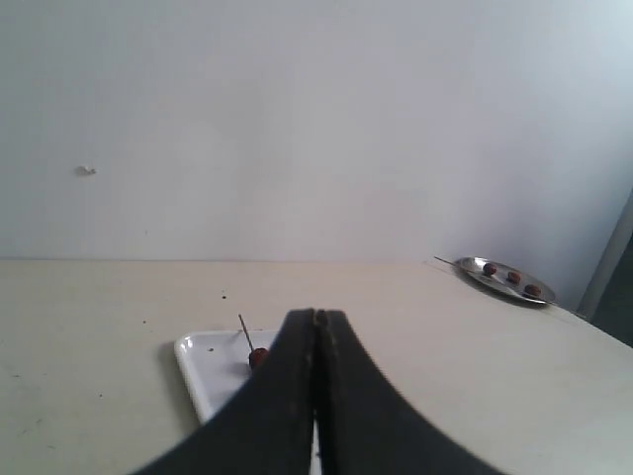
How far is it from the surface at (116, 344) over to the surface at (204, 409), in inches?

5.1 inches

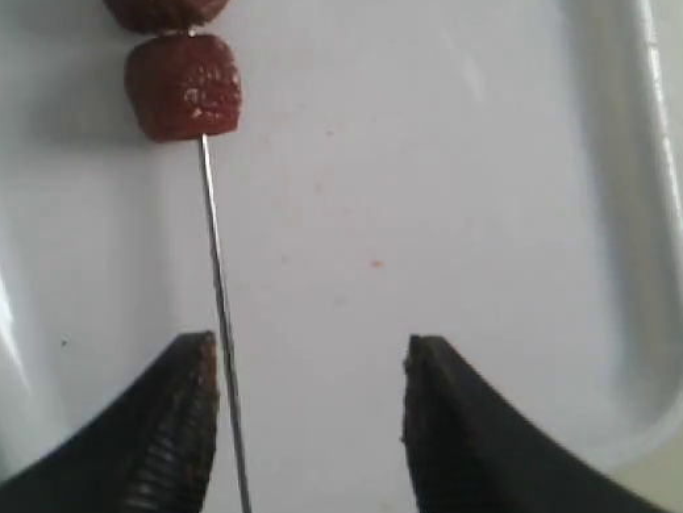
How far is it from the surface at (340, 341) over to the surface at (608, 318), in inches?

3.3 inches

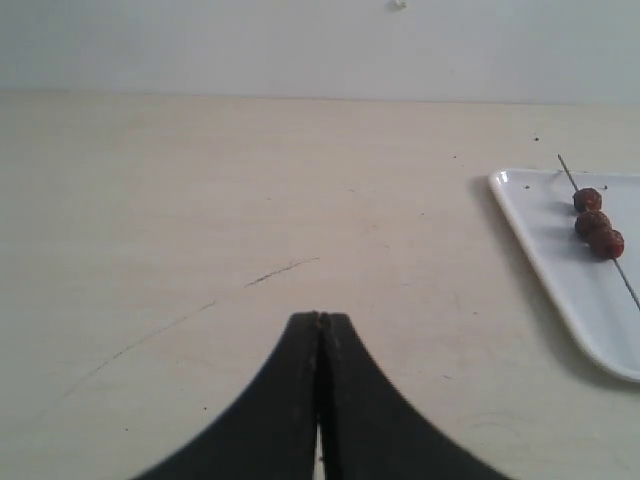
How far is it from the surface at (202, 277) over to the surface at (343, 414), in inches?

12.5 inches

